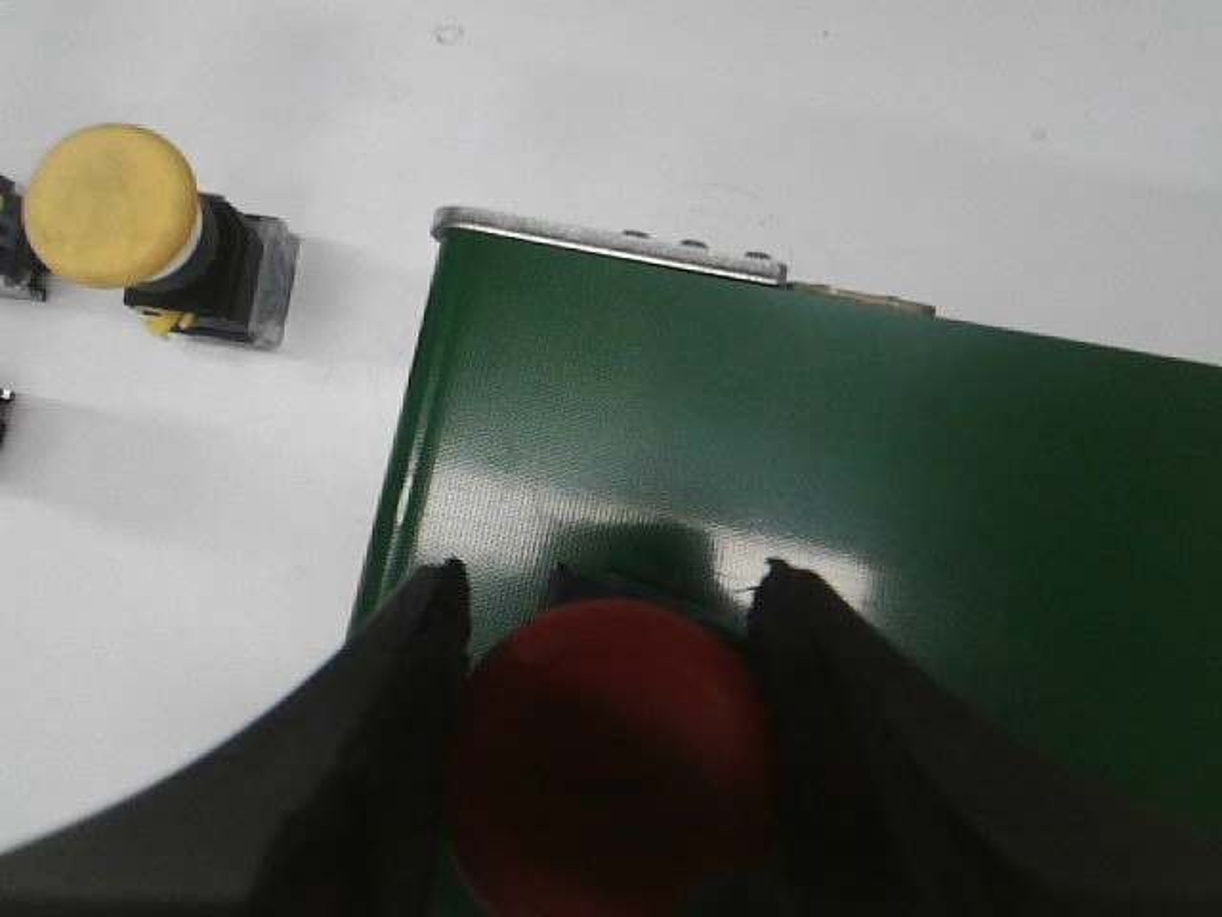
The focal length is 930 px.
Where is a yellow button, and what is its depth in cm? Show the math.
Location: (111, 199)
Opposite edges: (25, 205), (197, 205)
Apparent span = 197 - 25 = 172 px
Real span ≈ 3.7 cm
Depth = focal length * real span / apparent span = 930 * 3.7 / 172 = 20.0 cm
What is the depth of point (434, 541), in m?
0.20
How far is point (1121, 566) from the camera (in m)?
0.20
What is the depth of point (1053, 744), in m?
0.19
